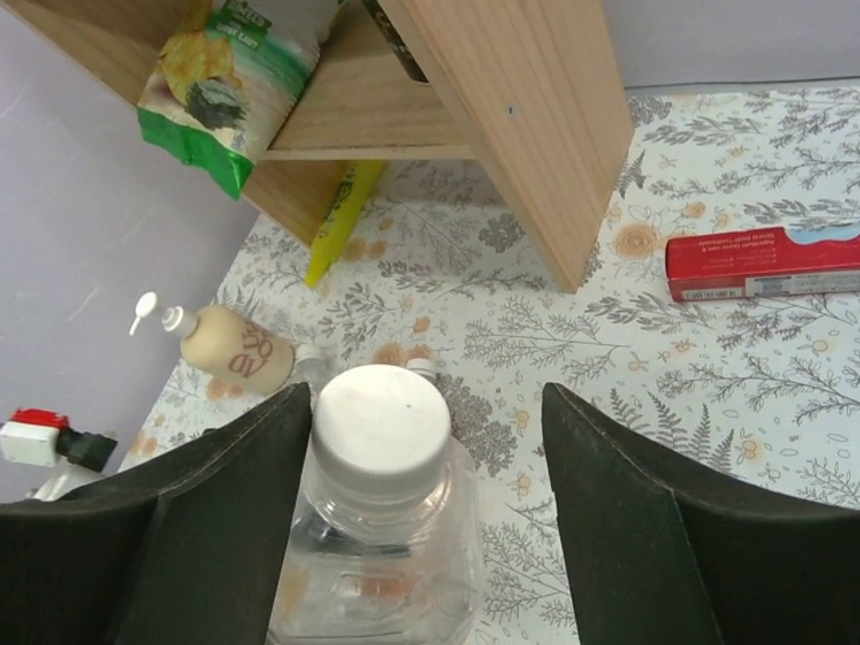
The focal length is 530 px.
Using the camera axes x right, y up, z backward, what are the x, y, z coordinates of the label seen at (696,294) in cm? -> (22.4, 2.8, -44.1)
